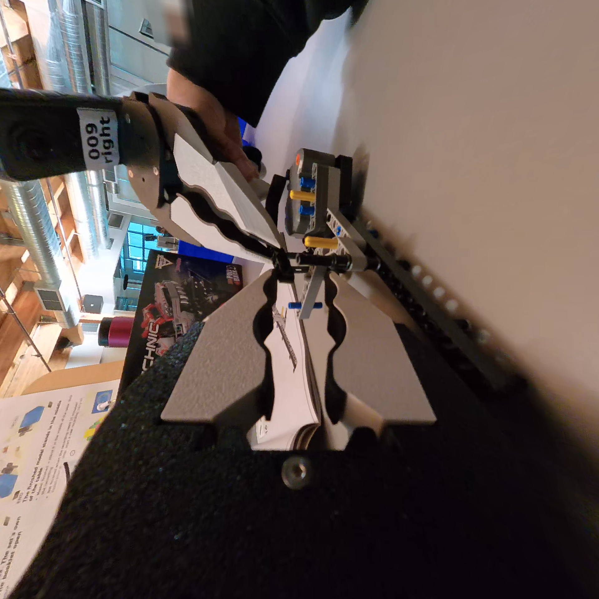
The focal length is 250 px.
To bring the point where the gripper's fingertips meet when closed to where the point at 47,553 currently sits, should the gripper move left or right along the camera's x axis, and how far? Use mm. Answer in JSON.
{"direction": "left", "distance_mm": 42}

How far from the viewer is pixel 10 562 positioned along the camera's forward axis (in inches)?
10.94

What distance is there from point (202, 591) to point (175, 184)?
22.5 cm

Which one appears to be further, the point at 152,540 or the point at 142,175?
the point at 142,175

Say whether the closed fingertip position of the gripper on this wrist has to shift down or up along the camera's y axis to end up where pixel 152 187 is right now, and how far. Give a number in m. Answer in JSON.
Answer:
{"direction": "up", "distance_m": 0.072}

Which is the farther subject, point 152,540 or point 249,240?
point 249,240

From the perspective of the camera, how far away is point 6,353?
4.25 metres

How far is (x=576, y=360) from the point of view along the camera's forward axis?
69 mm

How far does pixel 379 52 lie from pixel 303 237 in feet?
0.42

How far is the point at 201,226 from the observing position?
0.18m

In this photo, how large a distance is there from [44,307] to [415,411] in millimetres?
6526

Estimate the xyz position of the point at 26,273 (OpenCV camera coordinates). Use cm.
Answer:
(-471.4, -45.5, 434.2)

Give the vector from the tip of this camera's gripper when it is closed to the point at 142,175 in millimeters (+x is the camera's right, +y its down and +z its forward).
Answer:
(-123, -83, 44)

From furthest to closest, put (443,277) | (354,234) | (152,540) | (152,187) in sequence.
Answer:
(152,187)
(354,234)
(443,277)
(152,540)

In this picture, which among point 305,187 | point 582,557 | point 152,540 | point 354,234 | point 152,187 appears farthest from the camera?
point 152,187

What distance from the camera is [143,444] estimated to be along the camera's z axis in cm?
5.8

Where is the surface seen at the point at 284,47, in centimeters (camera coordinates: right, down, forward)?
(-1.1, -19.9, 19.9)

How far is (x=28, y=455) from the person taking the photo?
0.34m

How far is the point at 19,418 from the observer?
0.36 m

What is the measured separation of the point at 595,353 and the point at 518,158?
0.07m

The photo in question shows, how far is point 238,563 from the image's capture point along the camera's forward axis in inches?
1.55

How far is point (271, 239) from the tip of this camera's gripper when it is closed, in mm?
30

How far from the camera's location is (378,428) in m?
0.06

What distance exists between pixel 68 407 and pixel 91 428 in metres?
0.06

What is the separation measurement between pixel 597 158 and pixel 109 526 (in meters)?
0.14

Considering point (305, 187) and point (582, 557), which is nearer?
point (582, 557)

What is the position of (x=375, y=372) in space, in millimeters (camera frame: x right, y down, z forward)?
(23, 22, 76)
